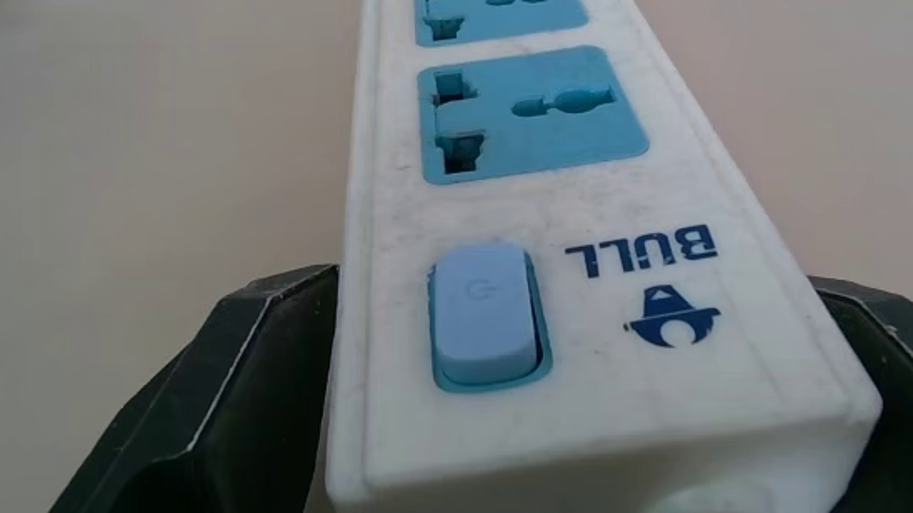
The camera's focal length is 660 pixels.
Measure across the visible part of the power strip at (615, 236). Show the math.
True size ~ 5.5 cm
Opposite edges: (347, 213), (788, 251)
Apparent size = sqrt((788 - 347)**2 + (251 - 213)**2) = 443 px
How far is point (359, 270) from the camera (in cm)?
8.0
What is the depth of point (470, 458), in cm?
6.3
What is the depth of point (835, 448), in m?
0.066
